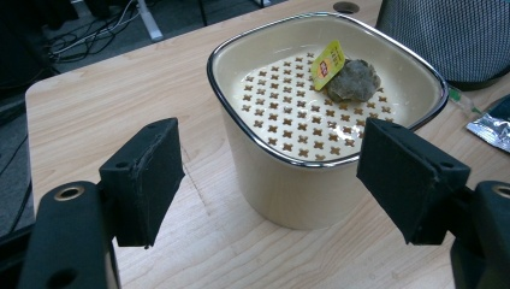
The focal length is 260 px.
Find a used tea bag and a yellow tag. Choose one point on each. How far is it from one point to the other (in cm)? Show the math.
Used tea bag: pixel (354, 80), depth: about 18.3 cm
Yellow tag: pixel (328, 57), depth: about 19.7 cm
Difference across the image: about 2.5 cm
Depth difference = 19.7 - 18.3 = 1.4 cm
Straight-line distance = sqrt(difference across the image^2 + depth difference^2) = sqrt(2.5^2 + 1.4^2) = 2.9 cm
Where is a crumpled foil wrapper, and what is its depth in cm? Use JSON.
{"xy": [493, 129], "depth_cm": 29.8}
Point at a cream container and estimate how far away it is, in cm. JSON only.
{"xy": [270, 157], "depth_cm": 14.4}
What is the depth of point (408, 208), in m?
0.08
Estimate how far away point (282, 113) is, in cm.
19.3
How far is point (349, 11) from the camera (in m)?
0.49
